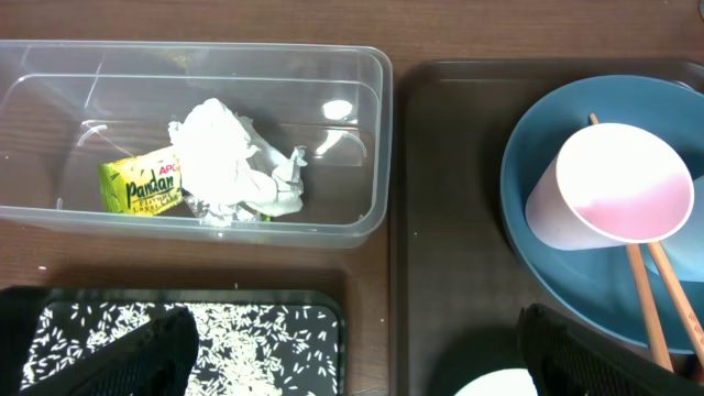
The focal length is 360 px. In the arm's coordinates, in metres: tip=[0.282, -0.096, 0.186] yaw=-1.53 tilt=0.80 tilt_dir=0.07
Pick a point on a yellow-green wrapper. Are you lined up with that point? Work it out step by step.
Yellow-green wrapper: at (140, 179)
Going straight down, the gripper lands at: (360, 325)
Error right in the image ≈ -0.191 m
Error up in the image ≈ 0.118 m
Image right, in the arm's axes = (cos(yaw), sin(yaw)) = (cos(-1.53), sin(-1.53)) = (0.041, -0.999)
Image up, in the arm's axes = (-sin(yaw), cos(yaw)) = (0.999, 0.041)
Move = error right × image right + error up × image up = -0.191 × (0.041, -0.999) + 0.118 × (0.999, 0.041) = (0.110, 0.196) m
Goal = tip + move = (0.282, -0.096) + (0.110, 0.196) = (0.392, 0.100) m
Length of the move = √(0.110² + 0.196²) = 0.225 m
Lined up (within 0.02 m)? 0.225 ≥ 0.02, so no
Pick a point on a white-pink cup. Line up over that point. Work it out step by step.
White-pink cup: at (612, 196)
Going straight down, the gripper lands at: (360, 325)
Error right in the image ≈ 0.181 m
Error up in the image ≈ 0.088 m
Image right, in the arm's axes = (cos(yaw), sin(yaw)) = (cos(-1.53), sin(-1.53)) = (0.041, -0.999)
Image up, in the arm's axes = (-sin(yaw), cos(yaw)) = (0.999, 0.041)
Move = error right × image right + error up × image up = 0.181 × (0.041, -0.999) + 0.088 × (0.999, 0.041) = (0.095, -0.177) m
Goal = tip + move = (0.282, -0.096) + (0.095, -0.177) = (0.377, -0.273) m
Length of the move = √(0.095² + (-0.177)²) = 0.201 m
Already lined up (within 0.02 m)? 0.201 ≥ 0.02, so no
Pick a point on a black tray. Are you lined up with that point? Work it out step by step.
Black tray: at (463, 286)
Going straight down, the gripper lands at: (360, 325)
Error right in the image ≈ 0.081 m
Error up in the image ≈ 0.030 m
Image right, in the arm's axes = (cos(yaw), sin(yaw)) = (cos(-1.53), sin(-1.53)) = (0.041, -0.999)
Image up, in the arm's axes = (-sin(yaw), cos(yaw)) = (0.999, 0.041)
Move = error right × image right + error up × image up = 0.081 × (0.041, -0.999) + 0.030 × (0.999, 0.041) = (0.033, -0.080) m
Goal = tip + move = (0.282, -0.096) + (0.033, -0.080) = (0.315, -0.176) m
Length of the move = √(0.033² + (-0.080)²) = 0.087 m
Lined up (within 0.02 m)? 0.087 ≥ 0.02, so no
